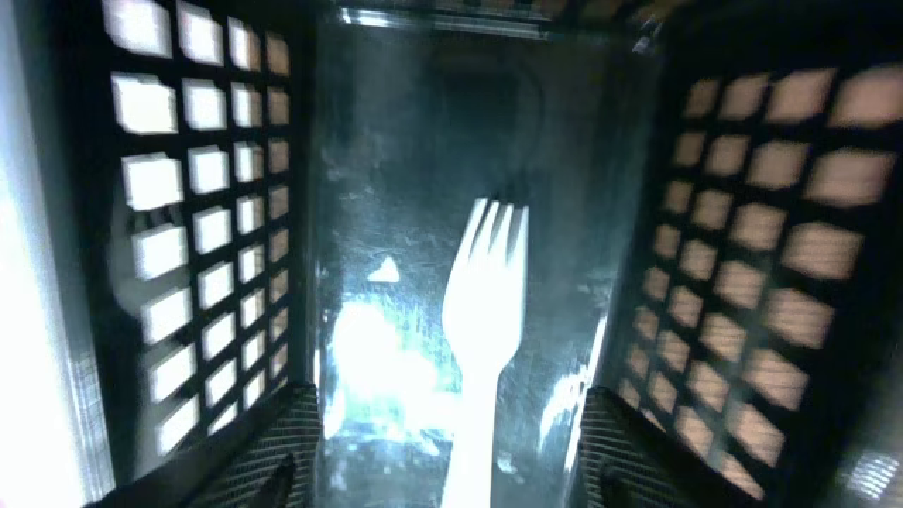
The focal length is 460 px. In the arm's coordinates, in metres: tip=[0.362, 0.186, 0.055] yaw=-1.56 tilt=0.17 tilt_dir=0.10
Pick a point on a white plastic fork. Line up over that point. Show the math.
White plastic fork: pixel (487, 280)
Spot straight below the gripper: (450, 309)
Offset right in the image ≈ 0.012 m
Offset up in the image ≈ 0.011 m
Image right, in the arm's axes = (cos(yaw), sin(yaw)) = (cos(-1.56), sin(-1.56)) = (0.011, -1.000)
Image up, in the arm's axes = (-sin(yaw), cos(yaw)) = (1.000, 0.011)
Move = offset right × image right + offset up × image up = 0.012 × (0.011, -1.000) + 0.011 × (1.000, 0.011) = (0.011, -0.012) m
Goal = tip + move = (0.362, 0.186) + (0.011, -0.012) = (0.373, 0.174) m
Length of the move = √(0.011² + (-0.012)²) = 0.016 m
Lined up before the move (within 0.02 m)? 0.016 < 0.02, so yes
